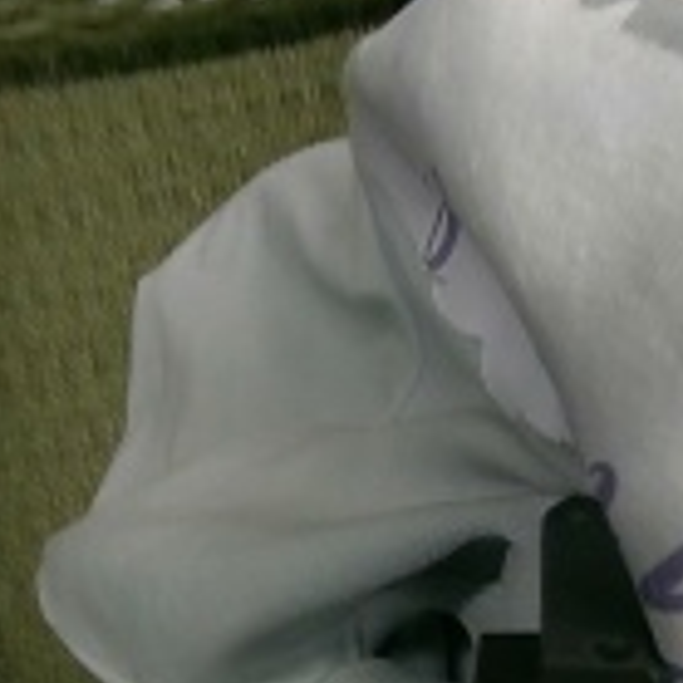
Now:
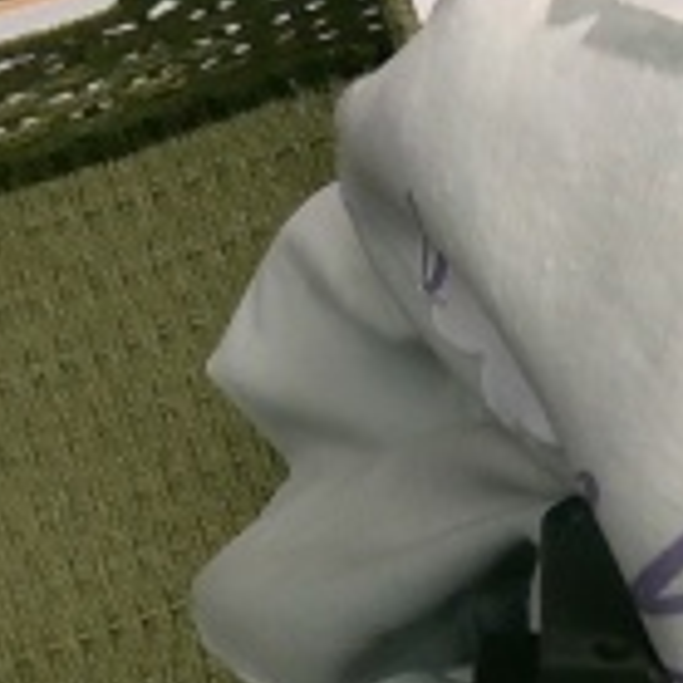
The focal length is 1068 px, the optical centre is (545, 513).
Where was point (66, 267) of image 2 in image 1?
[220, 159]
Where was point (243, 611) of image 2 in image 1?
moved
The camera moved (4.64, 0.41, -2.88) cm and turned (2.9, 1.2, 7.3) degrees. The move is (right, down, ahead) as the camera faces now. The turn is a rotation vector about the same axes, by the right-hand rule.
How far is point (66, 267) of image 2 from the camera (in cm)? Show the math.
In image 1: (220, 159)
Lens distortion: small
Without the rotation = (220, 159) rotated by (-2.9, -1.2, -7.3) degrees = (162, 261)
Shift in x = 162 - 66 = 96 px
Pixels from centre = 162 - 545 = -383 px
Depth = (focal length * move right - pixels from centre * move ahead) / shift = (1068 * 4.64 - (-383) * (-2.88)) / 96 = (4955.52 - 1103.04) / 96 = 3852.48 / 96 = 40.1 cm
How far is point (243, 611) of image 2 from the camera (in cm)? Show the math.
In image 1: it moved, so can't triangulate
Depth by eye ≈ 16.1 cm
